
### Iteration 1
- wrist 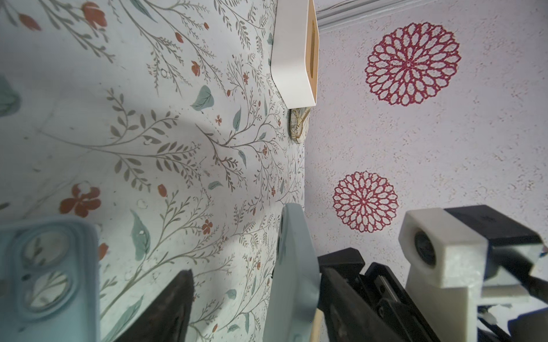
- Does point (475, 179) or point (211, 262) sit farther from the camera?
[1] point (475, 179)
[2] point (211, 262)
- 1
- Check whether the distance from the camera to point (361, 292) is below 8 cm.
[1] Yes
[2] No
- 2
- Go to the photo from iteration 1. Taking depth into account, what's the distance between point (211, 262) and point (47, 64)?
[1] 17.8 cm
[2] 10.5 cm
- 1
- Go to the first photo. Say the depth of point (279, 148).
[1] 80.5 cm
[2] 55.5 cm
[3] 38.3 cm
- 3

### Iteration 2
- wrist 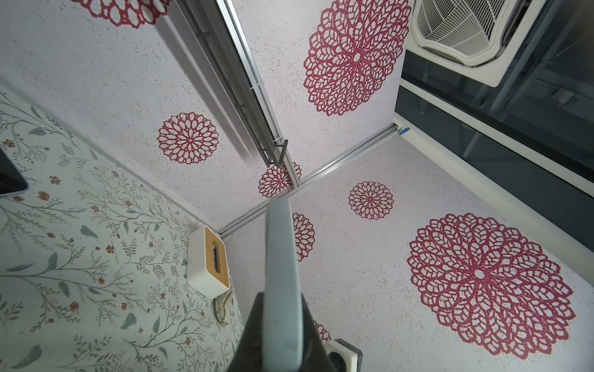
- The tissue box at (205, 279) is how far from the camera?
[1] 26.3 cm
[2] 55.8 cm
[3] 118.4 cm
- 2
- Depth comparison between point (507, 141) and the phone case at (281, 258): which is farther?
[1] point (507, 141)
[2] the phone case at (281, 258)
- 1
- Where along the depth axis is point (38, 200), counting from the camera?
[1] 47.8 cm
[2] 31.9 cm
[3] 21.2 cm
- 2

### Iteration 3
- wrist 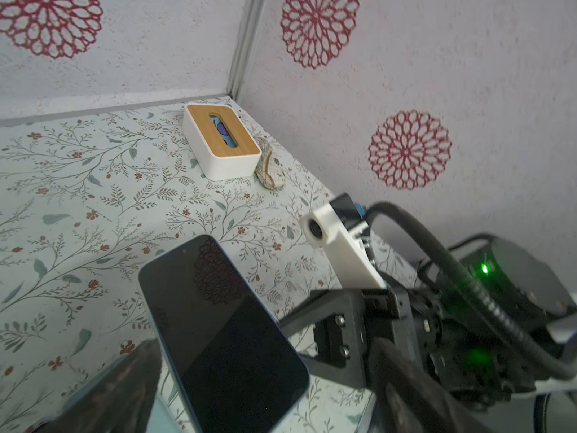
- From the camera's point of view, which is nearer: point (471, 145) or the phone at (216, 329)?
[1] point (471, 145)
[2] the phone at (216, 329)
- 2
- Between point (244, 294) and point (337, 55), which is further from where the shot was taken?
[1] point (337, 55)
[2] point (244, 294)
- 1
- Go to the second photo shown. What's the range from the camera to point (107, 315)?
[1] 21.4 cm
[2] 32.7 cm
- 2
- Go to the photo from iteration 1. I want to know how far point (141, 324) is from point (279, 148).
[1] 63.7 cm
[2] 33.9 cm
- 2

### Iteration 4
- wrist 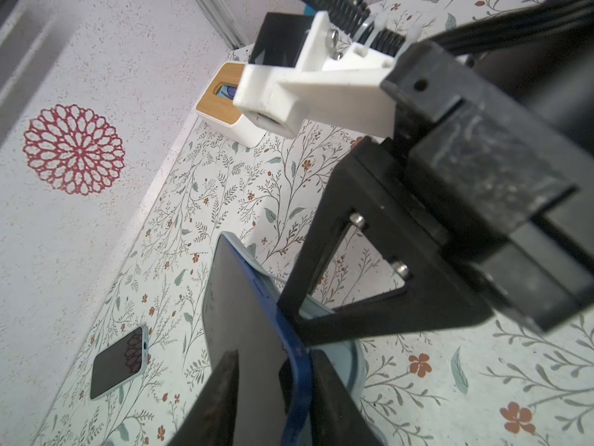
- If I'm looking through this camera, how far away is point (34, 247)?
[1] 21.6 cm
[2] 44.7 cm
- 2

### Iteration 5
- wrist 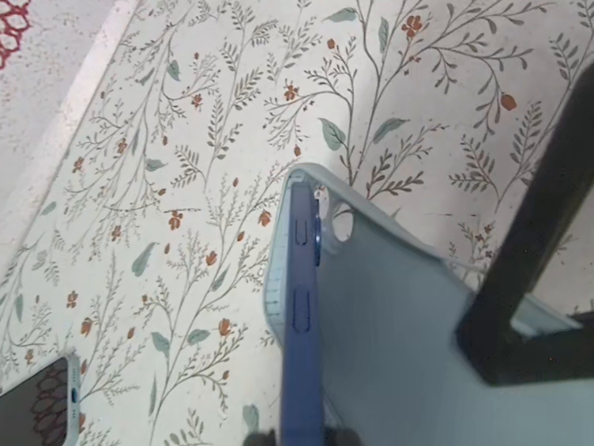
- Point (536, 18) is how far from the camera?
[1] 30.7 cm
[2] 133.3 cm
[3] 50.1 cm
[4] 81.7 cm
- 1
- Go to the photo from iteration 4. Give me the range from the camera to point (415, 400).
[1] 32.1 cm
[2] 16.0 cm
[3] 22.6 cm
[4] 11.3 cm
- 3
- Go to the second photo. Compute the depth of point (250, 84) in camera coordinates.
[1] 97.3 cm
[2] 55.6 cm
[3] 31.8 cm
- 2
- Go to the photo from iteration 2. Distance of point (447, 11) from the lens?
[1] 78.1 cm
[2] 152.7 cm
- 2
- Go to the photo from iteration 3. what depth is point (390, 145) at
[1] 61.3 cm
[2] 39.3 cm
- 1
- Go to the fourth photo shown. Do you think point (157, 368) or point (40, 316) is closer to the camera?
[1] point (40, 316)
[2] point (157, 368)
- 2
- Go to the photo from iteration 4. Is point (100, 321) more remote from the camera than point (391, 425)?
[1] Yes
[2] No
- 1
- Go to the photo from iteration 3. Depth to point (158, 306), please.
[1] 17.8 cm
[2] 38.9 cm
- 1
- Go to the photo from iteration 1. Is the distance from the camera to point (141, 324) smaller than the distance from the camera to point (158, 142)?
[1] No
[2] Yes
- 2
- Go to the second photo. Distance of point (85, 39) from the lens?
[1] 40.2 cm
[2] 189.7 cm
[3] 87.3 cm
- 1
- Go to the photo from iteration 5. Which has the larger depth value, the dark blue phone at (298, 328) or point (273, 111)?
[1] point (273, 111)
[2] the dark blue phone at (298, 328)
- 1
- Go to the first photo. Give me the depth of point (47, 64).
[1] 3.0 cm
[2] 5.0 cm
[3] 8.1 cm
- 3
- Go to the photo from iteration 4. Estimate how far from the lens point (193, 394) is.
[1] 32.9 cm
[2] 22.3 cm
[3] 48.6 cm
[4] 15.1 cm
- 1
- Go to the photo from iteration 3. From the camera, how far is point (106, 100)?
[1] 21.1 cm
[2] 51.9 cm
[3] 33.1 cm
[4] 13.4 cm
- 2
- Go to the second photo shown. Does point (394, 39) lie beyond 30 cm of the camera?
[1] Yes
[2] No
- 1
